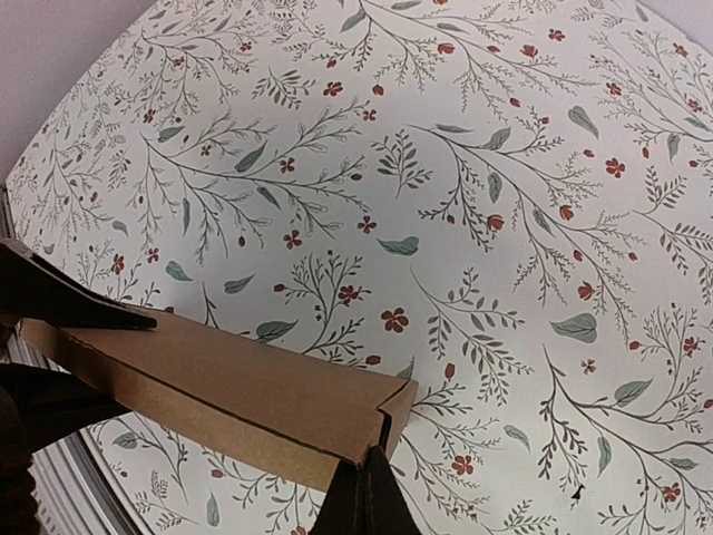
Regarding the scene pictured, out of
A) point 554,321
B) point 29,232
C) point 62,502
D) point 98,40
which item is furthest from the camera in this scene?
point 98,40

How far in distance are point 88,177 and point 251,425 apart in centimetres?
39.2

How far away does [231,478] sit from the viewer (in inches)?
9.33

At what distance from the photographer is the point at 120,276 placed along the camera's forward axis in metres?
0.299

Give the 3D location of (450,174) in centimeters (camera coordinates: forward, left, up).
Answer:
(25.9, -6.5, 6.4)

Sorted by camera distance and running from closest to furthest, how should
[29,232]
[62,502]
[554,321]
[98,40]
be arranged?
[554,321] → [62,502] → [29,232] → [98,40]

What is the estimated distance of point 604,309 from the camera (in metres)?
0.215

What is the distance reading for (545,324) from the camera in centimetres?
22.1

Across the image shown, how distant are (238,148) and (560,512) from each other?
368mm

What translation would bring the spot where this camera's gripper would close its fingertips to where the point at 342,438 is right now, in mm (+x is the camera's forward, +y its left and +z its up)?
(2, 5, 6)

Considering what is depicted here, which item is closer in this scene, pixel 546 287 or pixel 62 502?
pixel 546 287

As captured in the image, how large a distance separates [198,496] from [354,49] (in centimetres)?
39.7

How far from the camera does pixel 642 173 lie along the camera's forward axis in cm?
22.8

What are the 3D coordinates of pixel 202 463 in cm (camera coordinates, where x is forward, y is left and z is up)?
(24.4, 11.8, -14.9)

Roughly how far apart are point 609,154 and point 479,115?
0.350 feet

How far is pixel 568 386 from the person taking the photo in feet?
0.684

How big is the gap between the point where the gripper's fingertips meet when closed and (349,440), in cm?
0.7

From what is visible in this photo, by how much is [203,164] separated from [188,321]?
141 mm

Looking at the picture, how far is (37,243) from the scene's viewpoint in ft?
1.133

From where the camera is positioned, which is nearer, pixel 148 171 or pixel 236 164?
pixel 236 164

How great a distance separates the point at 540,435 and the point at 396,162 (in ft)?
0.696

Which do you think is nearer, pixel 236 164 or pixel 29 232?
pixel 236 164

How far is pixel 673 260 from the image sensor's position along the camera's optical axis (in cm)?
20.9

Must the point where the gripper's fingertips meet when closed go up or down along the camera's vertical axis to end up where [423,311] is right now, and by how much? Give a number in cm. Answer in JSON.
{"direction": "up", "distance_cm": 2.3}

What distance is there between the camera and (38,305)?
0.315 feet

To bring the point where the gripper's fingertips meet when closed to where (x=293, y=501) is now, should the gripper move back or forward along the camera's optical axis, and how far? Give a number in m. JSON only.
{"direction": "back", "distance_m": 0.027}

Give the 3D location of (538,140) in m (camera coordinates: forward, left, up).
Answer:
(0.251, -0.134, 0.092)
